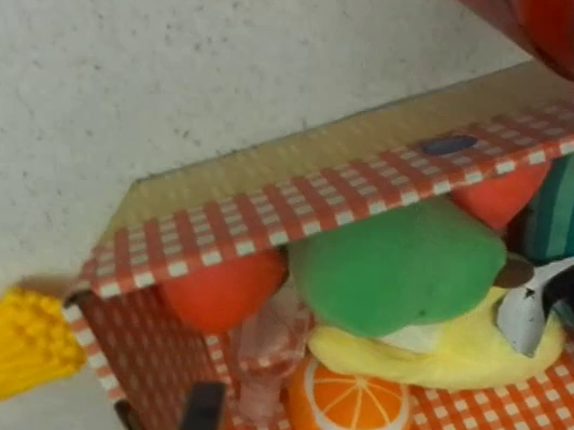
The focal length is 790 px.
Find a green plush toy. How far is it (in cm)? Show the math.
Pixel: (393, 273)
Edge pixels: (306, 302), (497, 240)
Apparent span = √((497 - 306)² + (302 - 240)²) = 201 px
True span ≈ 7.6 cm
Distance = focal length × true span / apparent span = 790 × 7.6 / 201 = 29.9 cm
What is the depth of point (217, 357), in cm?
38.1
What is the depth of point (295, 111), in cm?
32.1
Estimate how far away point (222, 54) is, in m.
0.30
